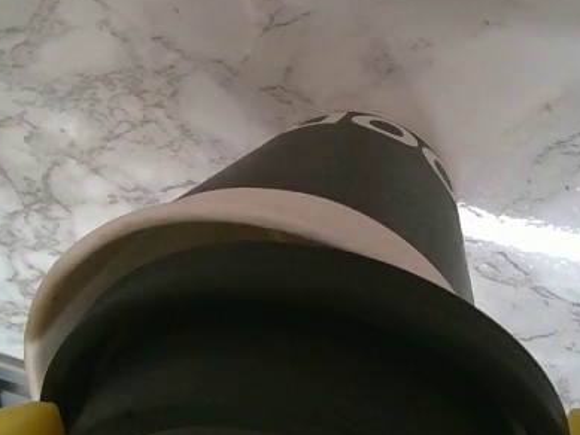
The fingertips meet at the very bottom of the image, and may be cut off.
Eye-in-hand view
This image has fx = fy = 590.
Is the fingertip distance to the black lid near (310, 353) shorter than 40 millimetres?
yes
